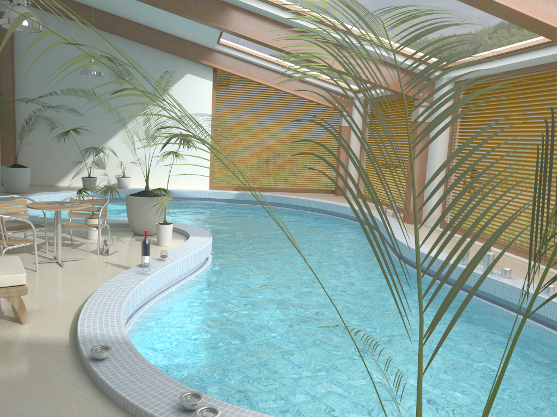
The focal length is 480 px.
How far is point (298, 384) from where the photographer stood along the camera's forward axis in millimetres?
3798

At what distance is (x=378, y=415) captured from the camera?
11.3 feet

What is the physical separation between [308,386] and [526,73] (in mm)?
6476

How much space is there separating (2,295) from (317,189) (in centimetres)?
1228

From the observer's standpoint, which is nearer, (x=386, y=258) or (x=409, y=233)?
(x=386, y=258)

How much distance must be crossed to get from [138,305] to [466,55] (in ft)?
53.4

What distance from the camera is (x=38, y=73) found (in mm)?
13388

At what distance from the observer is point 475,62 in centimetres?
855

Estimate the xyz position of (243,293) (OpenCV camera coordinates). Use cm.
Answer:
(-43, 105, 597)

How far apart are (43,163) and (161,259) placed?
9.52 m

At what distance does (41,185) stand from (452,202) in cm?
1450

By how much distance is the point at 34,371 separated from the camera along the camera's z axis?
327 cm

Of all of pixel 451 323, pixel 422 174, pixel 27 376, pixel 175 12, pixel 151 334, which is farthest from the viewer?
pixel 422 174

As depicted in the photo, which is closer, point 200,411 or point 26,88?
point 200,411

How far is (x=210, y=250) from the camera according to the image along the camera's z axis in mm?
7341

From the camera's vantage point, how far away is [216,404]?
284 cm

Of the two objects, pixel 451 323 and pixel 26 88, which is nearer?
pixel 451 323

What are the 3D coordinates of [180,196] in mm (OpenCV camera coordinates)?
(-2821, -336, 13860)

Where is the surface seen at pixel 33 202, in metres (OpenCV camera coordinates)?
(-3.25, -0.08, 6.41)

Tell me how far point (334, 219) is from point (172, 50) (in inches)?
263

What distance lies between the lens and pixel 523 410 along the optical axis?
3600 millimetres

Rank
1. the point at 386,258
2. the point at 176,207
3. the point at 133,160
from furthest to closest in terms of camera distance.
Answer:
the point at 133,160
the point at 176,207
the point at 386,258

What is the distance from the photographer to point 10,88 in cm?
1302
